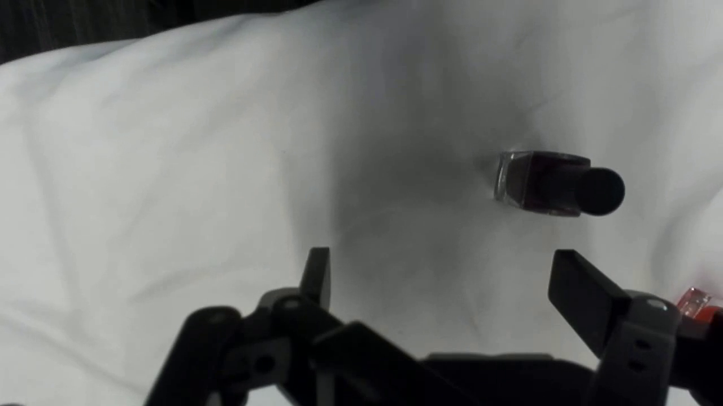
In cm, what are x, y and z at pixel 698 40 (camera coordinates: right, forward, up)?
(17.1, 21.2, 8.4)

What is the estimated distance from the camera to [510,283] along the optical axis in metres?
0.230

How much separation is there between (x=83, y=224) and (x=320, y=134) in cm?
14.5

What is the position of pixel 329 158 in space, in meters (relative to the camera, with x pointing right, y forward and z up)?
(-0.019, 0.226, 0.026)

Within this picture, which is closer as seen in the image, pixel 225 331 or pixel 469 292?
pixel 225 331

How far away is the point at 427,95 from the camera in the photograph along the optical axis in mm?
221

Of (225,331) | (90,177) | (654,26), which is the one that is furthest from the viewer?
(90,177)

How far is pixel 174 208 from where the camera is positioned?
0.764 ft

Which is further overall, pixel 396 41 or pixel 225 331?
pixel 396 41

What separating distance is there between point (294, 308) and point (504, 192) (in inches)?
5.47

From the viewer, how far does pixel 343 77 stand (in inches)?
8.71

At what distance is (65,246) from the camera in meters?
0.238

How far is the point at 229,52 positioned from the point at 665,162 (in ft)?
0.785

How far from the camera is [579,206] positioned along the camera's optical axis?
0.147 m

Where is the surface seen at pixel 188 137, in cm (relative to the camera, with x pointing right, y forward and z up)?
(-9.6, 22.8, 3.7)

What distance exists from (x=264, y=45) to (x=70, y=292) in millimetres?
180

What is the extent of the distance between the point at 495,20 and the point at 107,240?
9.66 inches

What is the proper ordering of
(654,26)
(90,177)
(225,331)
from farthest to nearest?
(90,177)
(654,26)
(225,331)

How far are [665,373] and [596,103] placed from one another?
0.171 metres

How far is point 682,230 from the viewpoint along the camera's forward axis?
22.3 centimetres

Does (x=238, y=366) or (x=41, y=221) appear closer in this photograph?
(x=238, y=366)

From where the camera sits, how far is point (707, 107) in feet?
0.706

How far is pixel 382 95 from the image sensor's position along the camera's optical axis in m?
0.221
